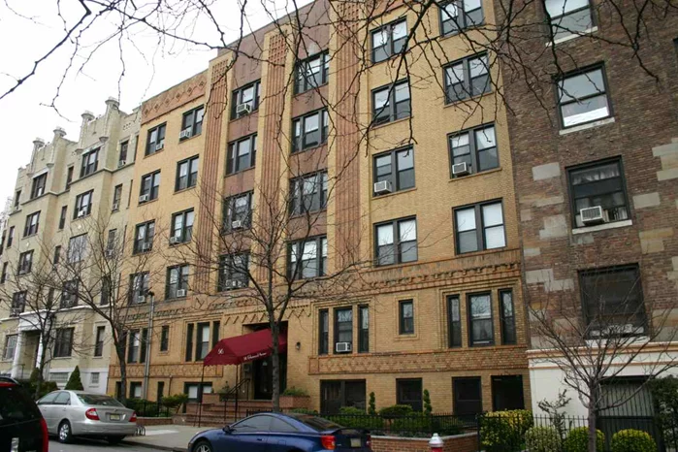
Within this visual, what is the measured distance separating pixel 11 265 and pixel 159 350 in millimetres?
17001

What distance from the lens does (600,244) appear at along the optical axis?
1579cm

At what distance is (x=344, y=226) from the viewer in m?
24.4

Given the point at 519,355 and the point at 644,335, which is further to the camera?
the point at 519,355

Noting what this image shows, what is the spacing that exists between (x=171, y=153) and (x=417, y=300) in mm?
19092

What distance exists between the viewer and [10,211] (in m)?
48.0

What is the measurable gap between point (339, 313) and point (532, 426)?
10.2 metres

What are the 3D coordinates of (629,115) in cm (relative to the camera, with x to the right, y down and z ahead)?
(808, -306, 1627)

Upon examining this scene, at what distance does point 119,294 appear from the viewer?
33094mm

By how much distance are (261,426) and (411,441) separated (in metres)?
4.45

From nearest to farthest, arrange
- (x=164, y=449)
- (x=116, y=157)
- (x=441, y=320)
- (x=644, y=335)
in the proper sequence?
(x=644, y=335)
(x=164, y=449)
(x=441, y=320)
(x=116, y=157)

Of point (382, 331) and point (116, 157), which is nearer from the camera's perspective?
point (382, 331)

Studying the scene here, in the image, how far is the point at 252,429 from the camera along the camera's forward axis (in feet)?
40.7

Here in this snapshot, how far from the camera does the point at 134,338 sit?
107 ft

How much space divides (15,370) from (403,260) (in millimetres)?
30517

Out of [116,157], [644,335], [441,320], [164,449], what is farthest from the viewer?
[116,157]

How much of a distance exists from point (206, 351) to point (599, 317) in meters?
20.4

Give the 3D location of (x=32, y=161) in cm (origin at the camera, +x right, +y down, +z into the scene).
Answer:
(-2423, -510, 4631)

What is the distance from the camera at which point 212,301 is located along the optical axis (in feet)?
94.5

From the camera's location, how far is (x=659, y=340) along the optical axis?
46.8ft

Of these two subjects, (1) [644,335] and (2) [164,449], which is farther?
(2) [164,449]

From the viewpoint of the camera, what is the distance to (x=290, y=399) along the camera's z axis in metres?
22.8

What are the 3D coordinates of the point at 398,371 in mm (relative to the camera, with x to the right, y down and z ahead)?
(2149, 5267, 21281)
